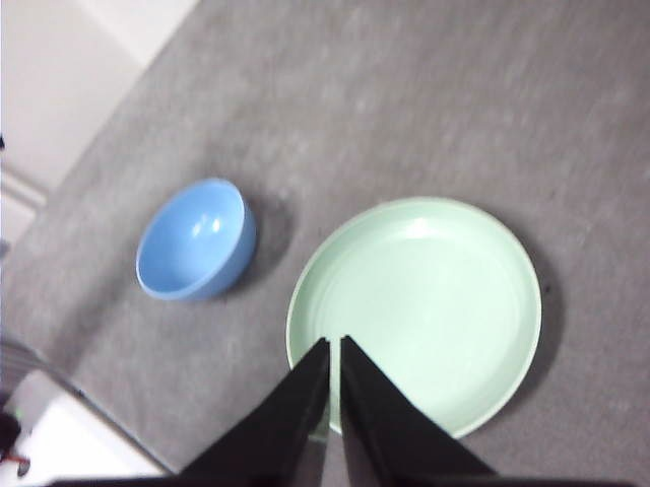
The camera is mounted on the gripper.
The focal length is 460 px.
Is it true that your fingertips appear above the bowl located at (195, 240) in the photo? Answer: No.
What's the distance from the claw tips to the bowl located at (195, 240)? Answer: About 42.9 centimeters from the bowl.
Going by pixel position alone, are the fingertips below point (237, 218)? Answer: Yes.
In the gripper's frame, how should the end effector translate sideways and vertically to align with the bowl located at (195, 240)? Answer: You'd move 15.7 centimeters left and 11.5 centimeters down.
